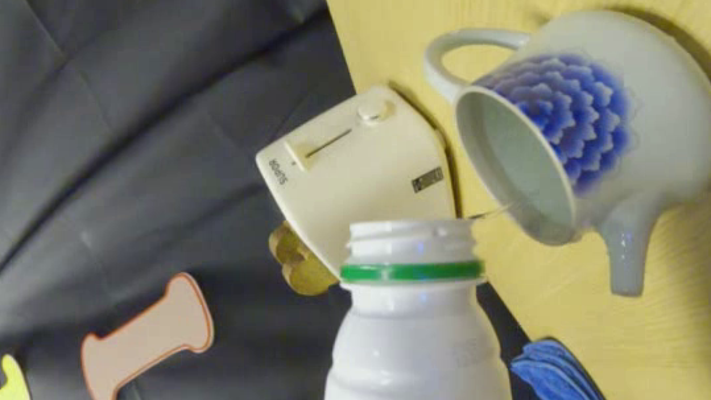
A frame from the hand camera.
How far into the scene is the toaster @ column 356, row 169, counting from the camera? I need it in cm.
36.3
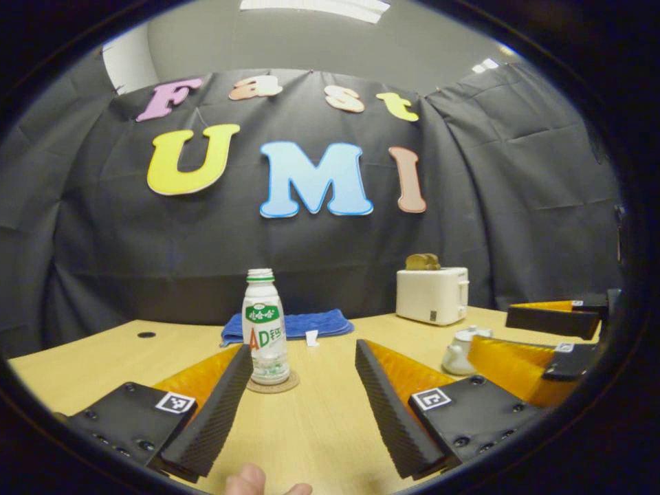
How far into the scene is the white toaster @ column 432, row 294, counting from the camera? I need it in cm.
54.4
